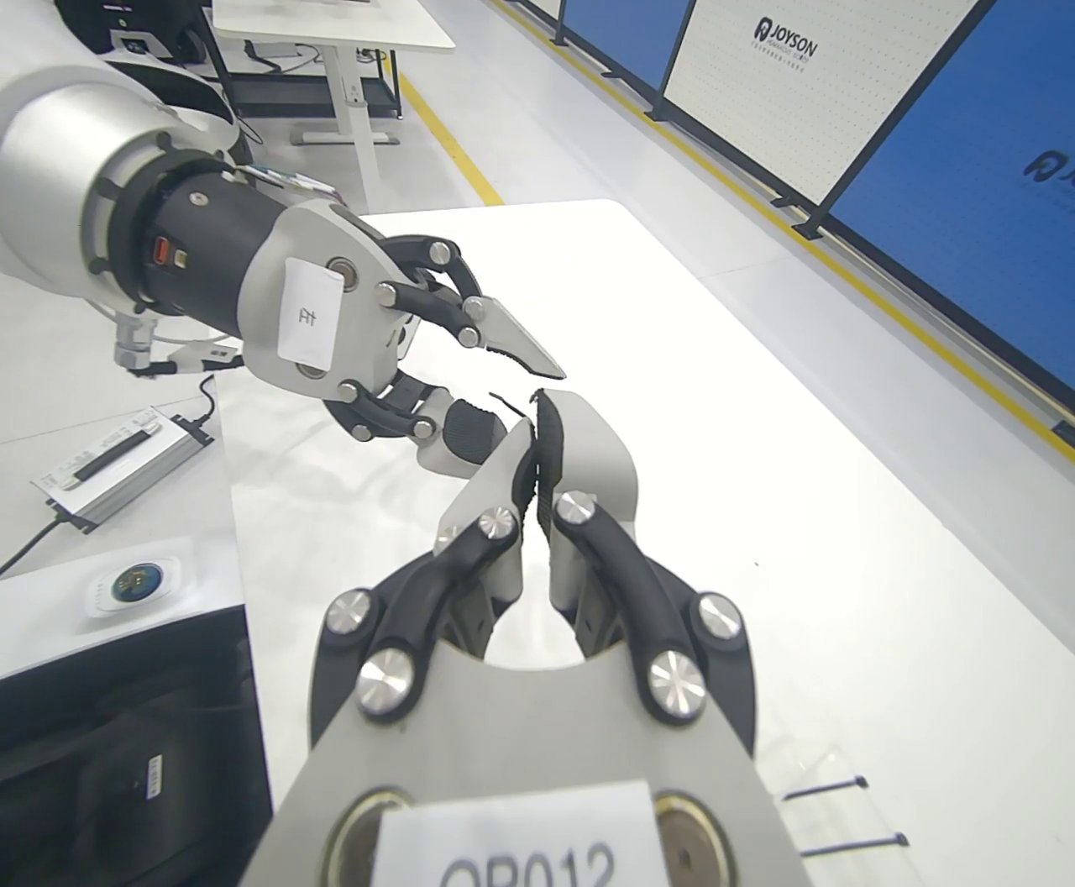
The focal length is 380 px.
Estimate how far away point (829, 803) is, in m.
0.245
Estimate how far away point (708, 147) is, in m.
2.342
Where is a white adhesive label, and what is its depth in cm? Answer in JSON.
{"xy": [312, 300], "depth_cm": 13.8}
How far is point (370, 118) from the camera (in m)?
1.895
